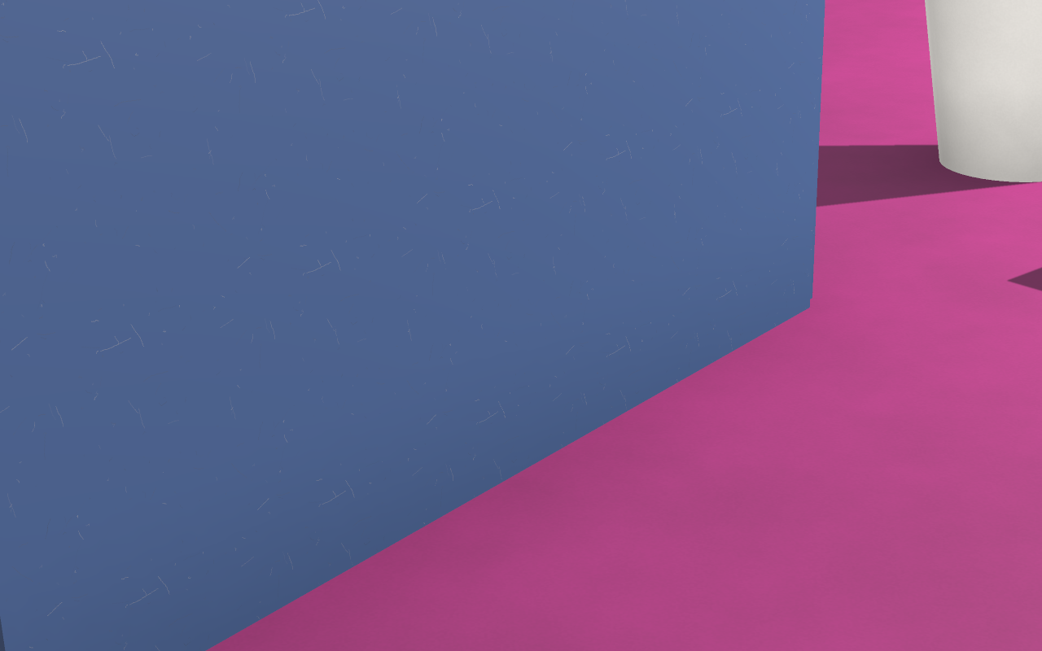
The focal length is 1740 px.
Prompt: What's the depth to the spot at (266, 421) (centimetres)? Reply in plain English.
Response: Along the camera's viewing axis, the spot at (266, 421) is 34.8 cm out.

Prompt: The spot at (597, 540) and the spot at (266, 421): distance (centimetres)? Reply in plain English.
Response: The 3D distance between the spot at (597, 540) and the spot at (266, 421) comes to 8.4 cm.

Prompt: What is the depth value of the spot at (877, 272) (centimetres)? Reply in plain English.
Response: Measured from the camera, the spot at (877, 272) is 55.3 cm away.

